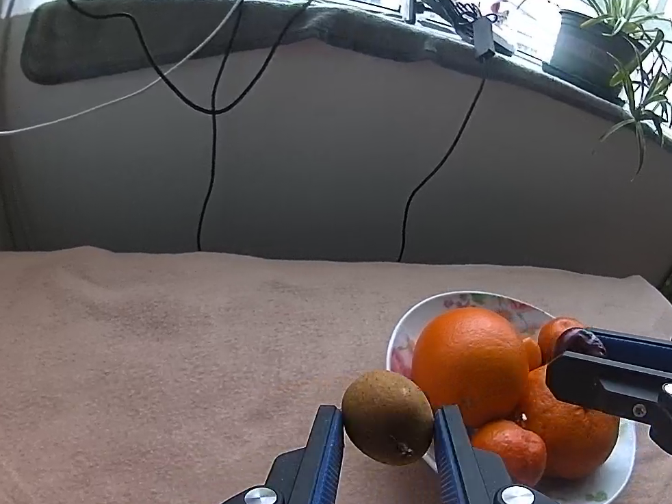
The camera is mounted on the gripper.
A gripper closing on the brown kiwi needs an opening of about 1.2 inches.
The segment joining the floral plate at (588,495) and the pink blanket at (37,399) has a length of 12.7 inches.
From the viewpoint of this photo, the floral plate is 8.0 inches away.
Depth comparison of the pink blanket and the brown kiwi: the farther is the pink blanket.
